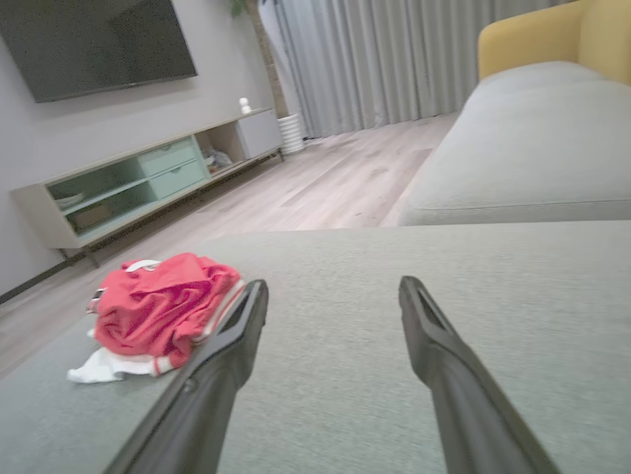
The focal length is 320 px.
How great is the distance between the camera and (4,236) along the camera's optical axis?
66.67 inches

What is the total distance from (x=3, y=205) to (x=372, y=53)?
3.195 meters

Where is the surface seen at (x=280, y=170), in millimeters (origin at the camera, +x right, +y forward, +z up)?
(-288, 2804, 551)

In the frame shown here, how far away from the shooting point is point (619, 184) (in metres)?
0.432

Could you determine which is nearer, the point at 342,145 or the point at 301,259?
the point at 301,259

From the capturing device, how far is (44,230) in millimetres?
1765

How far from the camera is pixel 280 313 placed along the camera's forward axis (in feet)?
0.999

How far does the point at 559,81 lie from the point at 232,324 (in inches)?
67.68

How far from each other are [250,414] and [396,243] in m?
0.245

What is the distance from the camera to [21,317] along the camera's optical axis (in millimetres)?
1467

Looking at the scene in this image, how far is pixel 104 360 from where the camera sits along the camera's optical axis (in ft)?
1.040

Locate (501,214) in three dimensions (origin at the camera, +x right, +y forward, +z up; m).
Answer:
(0.290, 0.496, 0.034)

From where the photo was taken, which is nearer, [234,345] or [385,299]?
[234,345]

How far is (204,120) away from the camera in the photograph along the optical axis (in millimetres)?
2776

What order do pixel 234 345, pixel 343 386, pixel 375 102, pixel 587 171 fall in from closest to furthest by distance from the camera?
pixel 234 345 < pixel 343 386 < pixel 587 171 < pixel 375 102

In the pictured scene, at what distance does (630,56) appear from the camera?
1.120m

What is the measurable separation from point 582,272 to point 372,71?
3.619 metres

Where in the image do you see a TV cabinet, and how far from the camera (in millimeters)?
[150, 184], 2045 millimeters
